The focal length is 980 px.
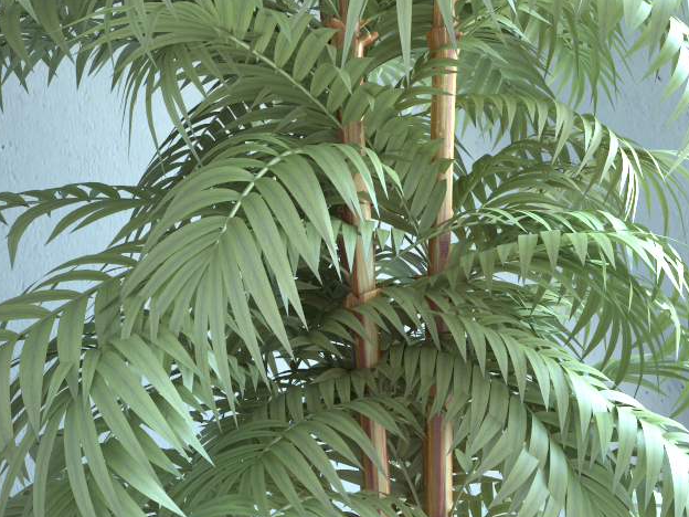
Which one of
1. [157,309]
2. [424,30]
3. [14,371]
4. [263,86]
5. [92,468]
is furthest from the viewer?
[14,371]

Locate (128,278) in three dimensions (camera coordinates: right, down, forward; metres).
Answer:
(-0.16, 0.01, 0.74)

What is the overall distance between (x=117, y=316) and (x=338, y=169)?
197 mm

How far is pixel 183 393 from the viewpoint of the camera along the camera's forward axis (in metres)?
0.75

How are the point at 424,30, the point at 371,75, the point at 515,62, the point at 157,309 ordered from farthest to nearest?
the point at 371,75, the point at 515,62, the point at 424,30, the point at 157,309

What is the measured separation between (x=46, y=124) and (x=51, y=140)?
32 mm

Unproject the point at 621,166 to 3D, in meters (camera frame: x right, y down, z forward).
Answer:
(0.31, -0.10, 1.06)

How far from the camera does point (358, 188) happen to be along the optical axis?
924mm

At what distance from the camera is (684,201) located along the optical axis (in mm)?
2078

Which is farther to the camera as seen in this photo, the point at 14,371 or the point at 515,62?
the point at 14,371

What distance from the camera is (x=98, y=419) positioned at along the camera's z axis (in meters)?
0.75

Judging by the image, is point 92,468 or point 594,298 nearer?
point 92,468

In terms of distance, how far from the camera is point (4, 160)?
6.07ft

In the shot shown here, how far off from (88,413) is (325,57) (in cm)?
38

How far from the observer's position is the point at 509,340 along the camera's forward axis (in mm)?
849

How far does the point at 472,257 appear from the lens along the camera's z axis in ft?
2.87

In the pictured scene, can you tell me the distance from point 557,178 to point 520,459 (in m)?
0.39

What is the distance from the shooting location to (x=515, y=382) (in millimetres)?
856

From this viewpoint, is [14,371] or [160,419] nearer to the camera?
[160,419]

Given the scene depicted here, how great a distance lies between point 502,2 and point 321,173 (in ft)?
0.78

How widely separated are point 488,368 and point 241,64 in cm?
35

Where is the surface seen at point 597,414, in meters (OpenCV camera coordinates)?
(0.21, 0.13, 0.80)

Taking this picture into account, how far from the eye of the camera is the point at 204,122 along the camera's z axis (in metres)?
2.02
